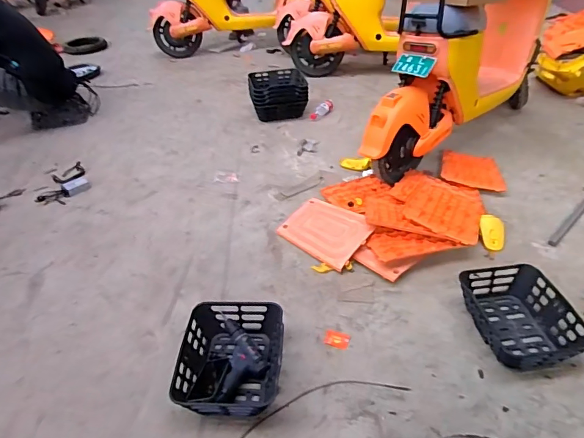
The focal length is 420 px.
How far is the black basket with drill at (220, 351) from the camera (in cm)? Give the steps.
Edges: (226, 301), (226, 415)
Actual size ≈ 31.2 cm
Size in the image = 415 − 301 = 114 px
Depth = focal length × actual size / size in the image = 420 × 31.2 / 114 = 114.9 cm
